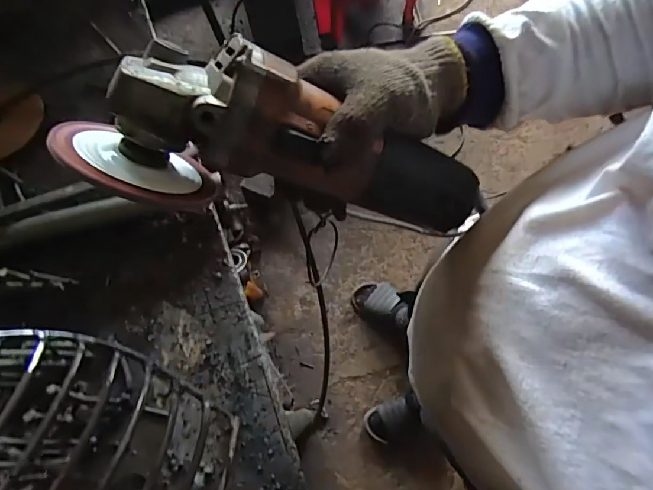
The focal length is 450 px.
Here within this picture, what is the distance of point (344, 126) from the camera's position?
0.264 m

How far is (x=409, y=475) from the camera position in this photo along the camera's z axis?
1.161 metres

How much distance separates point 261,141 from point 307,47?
145.3 centimetres

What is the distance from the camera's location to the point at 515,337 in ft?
0.860

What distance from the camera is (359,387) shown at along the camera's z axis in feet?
4.006

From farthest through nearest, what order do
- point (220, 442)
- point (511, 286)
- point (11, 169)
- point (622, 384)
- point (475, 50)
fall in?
point (11, 169) → point (220, 442) → point (475, 50) → point (511, 286) → point (622, 384)

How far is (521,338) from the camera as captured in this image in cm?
25.9

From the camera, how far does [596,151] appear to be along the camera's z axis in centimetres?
31.3

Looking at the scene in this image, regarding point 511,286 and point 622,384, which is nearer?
point 622,384

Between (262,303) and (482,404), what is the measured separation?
3.421 ft

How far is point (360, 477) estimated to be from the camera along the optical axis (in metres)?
1.158

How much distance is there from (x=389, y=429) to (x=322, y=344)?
0.287 meters

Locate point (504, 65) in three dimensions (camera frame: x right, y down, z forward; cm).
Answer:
(12.3, -12.4, 30.4)

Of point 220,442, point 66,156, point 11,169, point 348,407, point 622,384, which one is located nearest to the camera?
point 622,384

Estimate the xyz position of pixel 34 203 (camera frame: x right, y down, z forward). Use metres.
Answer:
(-0.255, -0.036, 0.403)

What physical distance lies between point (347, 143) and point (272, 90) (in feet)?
0.171

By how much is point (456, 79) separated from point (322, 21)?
4.663 feet

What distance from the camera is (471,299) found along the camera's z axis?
0.976 feet

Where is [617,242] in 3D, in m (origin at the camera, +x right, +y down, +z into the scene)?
(0.158, -0.001, 0.237)

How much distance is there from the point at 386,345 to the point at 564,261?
3.438 feet

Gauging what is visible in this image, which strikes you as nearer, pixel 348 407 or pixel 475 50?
pixel 475 50

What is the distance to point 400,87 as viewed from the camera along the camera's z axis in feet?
0.905

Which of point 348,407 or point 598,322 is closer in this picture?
point 598,322
